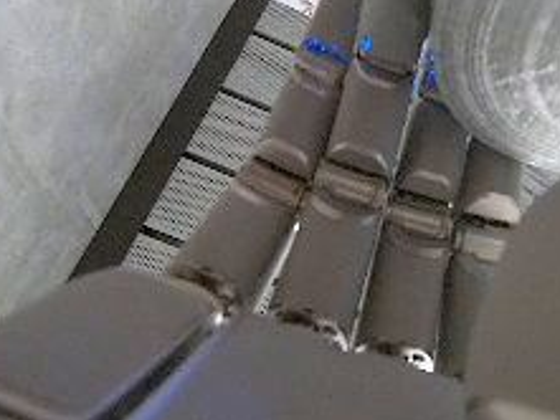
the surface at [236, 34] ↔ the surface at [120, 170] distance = 49 centimetres
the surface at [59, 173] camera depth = 115 centimetres
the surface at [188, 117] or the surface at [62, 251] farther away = the surface at [188, 117]
